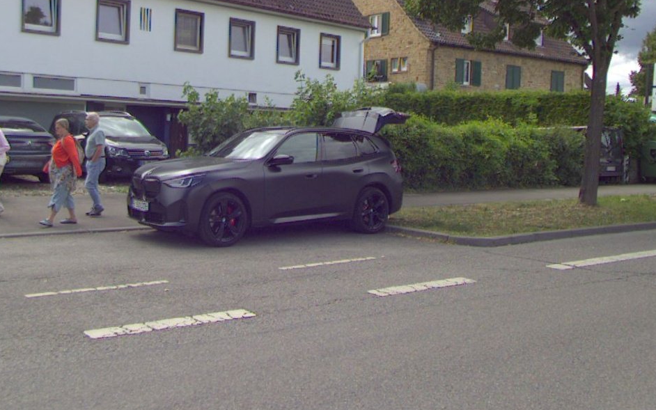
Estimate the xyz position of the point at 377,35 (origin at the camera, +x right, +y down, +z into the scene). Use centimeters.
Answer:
(288, -983, 4129)

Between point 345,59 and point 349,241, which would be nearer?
point 349,241

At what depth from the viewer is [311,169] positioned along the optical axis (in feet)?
34.3

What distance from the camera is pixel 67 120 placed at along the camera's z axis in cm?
1036

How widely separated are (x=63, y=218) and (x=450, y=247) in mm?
5835

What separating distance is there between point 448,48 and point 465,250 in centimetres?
3200

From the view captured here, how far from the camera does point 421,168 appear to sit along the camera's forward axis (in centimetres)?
1847

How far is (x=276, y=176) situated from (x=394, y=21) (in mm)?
31888

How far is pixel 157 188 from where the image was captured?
30.4 ft

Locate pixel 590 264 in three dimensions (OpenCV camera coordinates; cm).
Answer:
(312, 66, 892)

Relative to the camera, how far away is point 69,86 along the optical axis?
2094 centimetres

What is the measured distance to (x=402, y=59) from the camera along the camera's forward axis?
40.0 metres

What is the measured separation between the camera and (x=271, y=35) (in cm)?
2705

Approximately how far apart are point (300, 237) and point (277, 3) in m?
18.4

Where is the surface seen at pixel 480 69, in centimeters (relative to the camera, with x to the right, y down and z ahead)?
(895, -778, 4179)

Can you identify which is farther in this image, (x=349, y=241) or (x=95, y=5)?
(x=95, y=5)

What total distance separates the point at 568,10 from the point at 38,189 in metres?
12.2

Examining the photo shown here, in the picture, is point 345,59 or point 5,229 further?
point 345,59

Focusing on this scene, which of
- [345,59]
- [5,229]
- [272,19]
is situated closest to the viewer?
[5,229]

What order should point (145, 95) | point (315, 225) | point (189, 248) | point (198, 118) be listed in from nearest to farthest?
point (189, 248), point (315, 225), point (198, 118), point (145, 95)

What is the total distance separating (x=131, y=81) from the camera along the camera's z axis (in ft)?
74.0

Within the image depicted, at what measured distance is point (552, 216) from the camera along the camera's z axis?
12.7 m

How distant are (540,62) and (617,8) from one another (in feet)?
101
